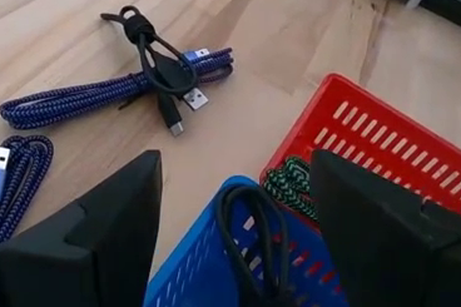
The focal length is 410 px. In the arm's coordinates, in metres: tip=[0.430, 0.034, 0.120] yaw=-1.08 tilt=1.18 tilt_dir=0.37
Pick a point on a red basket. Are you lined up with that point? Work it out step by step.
Red basket: at (351, 125)
Spot straight below the gripper: (180, 271)
Offset right in the image: about 0.113 m
Offset up in the image: about 0.114 m
Image right, in the arm's axes = (cos(yaw), sin(yaw)) = (cos(-1.08), sin(-1.08)) = (0.471, -0.882)
Image up, in the arm's axes = (-sin(yaw), cos(yaw)) = (0.882, 0.471)
Move = offset right * image right + offset up * image up = 0.113 * (0.471, -0.882) + 0.114 * (0.882, 0.471) = (0.154, -0.046) m
New position = tip + move = (0.430, 0.034) + (0.154, -0.046) = (0.584, -0.012) m
Distance to move = sqrt(0.154^2 + (-0.046)^2) = 0.161 m
Lined up (within 0.02 m)? 0.161 >= 0.02, so no
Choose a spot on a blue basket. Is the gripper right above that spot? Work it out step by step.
Blue basket: at (192, 291)
Spot straight below the gripper: (180, 271)
Offset right in the image: about 0.019 m
Offset up in the image: about 0.015 m, ignoring height (the point only appears below the landing spot because of the viewpoint)
Image right, in the arm's axes = (cos(yaw), sin(yaw)) = (cos(-1.08), sin(-1.08)) = (0.471, -0.882)
Image up, in the arm's axes = (-sin(yaw), cos(yaw)) = (0.882, 0.471)
Move = offset right * image right + offset up * image up = 0.019 * (0.471, -0.882) + 0.015 * (0.882, 0.471) = (0.022, -0.010) m
New position = tip + move = (0.430, 0.034) + (0.022, -0.010) = (0.452, 0.024) m
Distance to move = sqrt(0.022^2 + (-0.010)^2) = 0.024 m
Lined up (within 0.02 m)? 0.024 >= 0.02, so no
